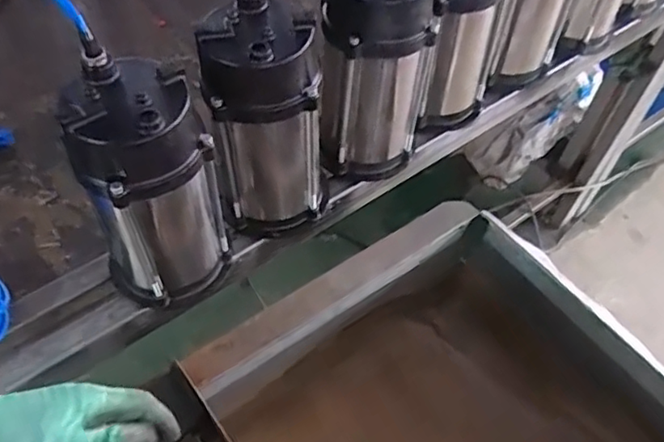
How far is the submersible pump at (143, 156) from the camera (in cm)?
61.7
